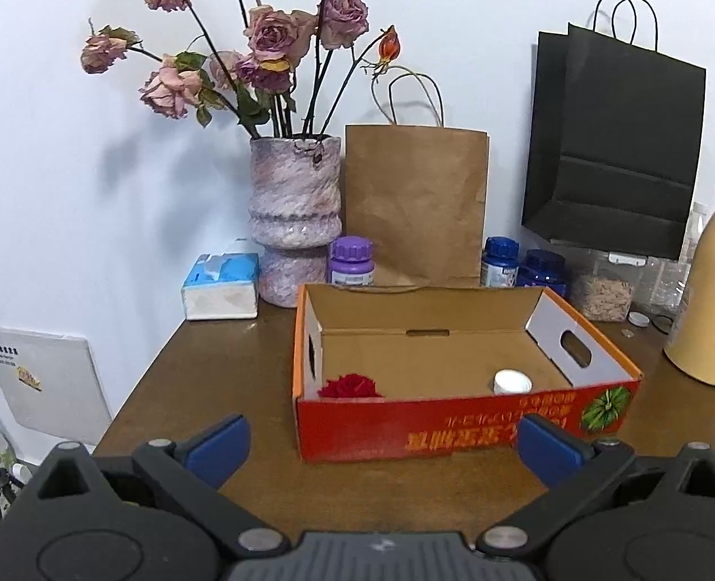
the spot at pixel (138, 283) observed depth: 0.718 m.
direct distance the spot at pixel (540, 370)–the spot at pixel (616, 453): 0.421 m.
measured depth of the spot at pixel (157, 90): 0.378 m.
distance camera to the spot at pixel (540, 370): 0.466 m.
